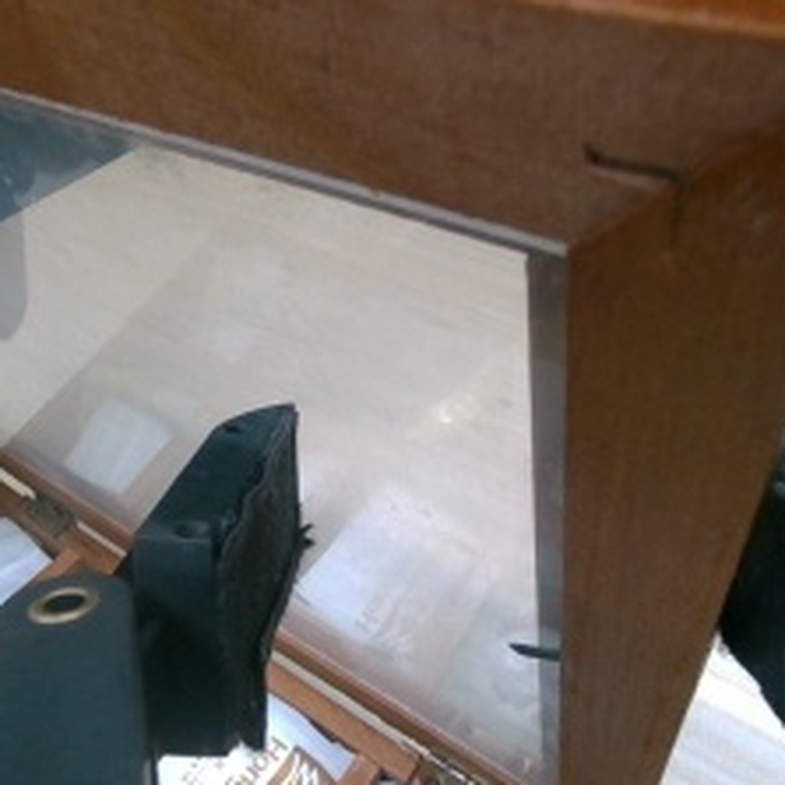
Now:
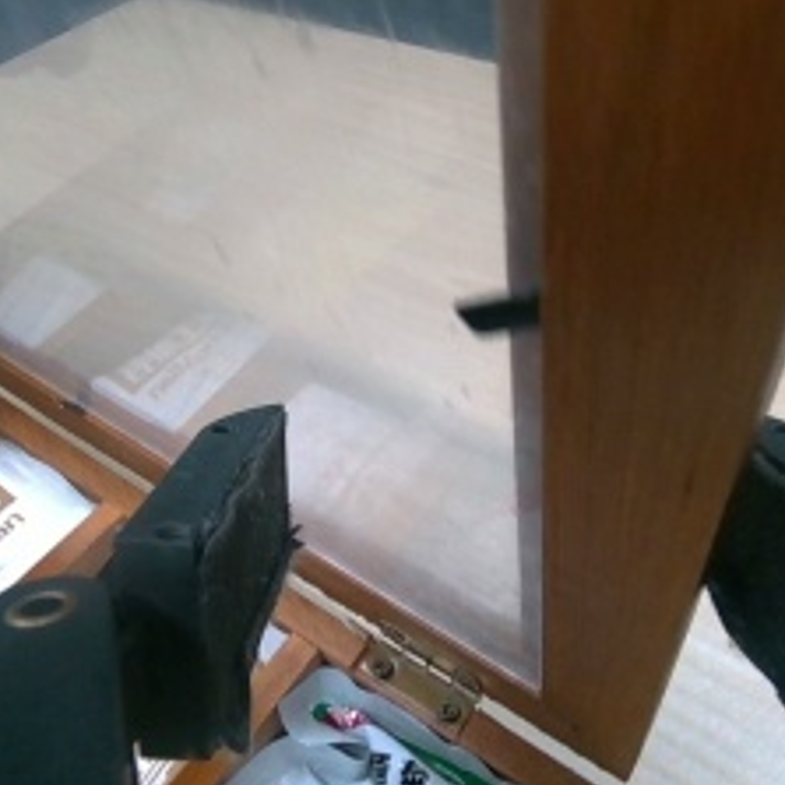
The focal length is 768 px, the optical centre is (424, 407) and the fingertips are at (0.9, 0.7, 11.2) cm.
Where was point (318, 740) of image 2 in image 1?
out of view
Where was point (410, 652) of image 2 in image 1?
[453, 770]
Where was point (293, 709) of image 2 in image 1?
out of view
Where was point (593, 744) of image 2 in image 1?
out of view
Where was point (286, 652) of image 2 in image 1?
[355, 771]
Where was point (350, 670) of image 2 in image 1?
[405, 784]
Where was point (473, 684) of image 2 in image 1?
out of view
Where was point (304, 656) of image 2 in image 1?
[369, 773]
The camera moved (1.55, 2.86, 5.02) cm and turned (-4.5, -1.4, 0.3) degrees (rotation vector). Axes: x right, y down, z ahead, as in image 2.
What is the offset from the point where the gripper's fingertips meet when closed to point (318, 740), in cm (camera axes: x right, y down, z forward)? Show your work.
Same point in image 1: out of view, so can't triangulate
Depth by eye ≈ 15.2 cm
Right of the camera = (x - centre x) × depth / focal length = (318 - 424) × 15.2 / 768 = -2.1 cm
Down from the camera = (y - centre y) × depth / focal length = (740 - 407) × 15.2 / 768 = 6.6 cm
From the fingertips = (right, down, depth) - fingertips = (-2.1, 6.6, 15.2) - (0.9, 0.7, 11.2) = (-3.0, 5.9, 4.0) cm
Between the fingers? no
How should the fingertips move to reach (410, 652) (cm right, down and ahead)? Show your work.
Same point in image 1: (453, 770)
Lens distortion: small
With the camera's turn undone = (453, 770) rotated by (4.5, 1.4, -0.3) degrees = (472, 699)
Parallax in x = 472 - 410 = 62 px
Pixels from centre = 472 - 424 = 48 px
Depth = (focal length × move right - pixels from centre × move ahead) / parallax = (768 × 1.55 - 48 × 5.02) / 62 = (1190.4 - 240.96) / 62 = 949.44 / 62 = 15.3 cm
Right of the camera = (x - centre x) × depth / focal length = (410 - 424) × 15.3 / 768 = -0.3 cm
Down from the camera = (y - centre y) × depth / focal length = (652 - 407) × 15.3 / 768 = 4.9 cm
From the fingertips = (right, down, depth) - fingertips = (-0.3, 4.9, 15.3) - (0.9, 0.7, 11.2) = (-1.2, 4.2, 4.1) cm
Between the fingers? no
